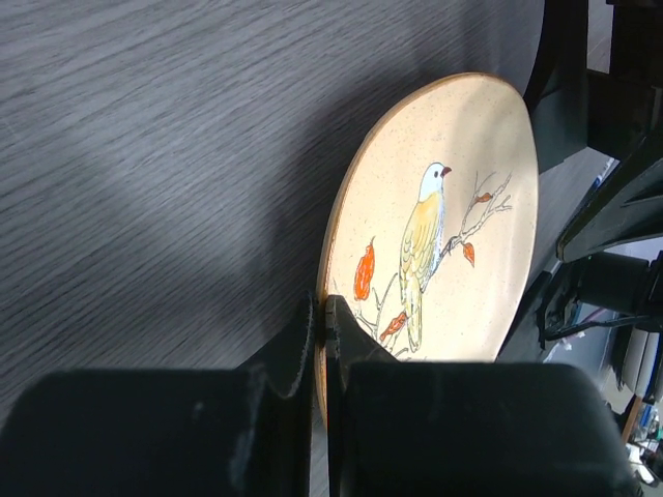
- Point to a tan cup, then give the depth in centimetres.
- not found
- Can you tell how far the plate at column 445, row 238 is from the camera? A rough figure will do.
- 22 cm
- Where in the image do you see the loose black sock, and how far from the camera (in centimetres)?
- not visible
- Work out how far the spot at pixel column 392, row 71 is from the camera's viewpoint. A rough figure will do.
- 18 cm
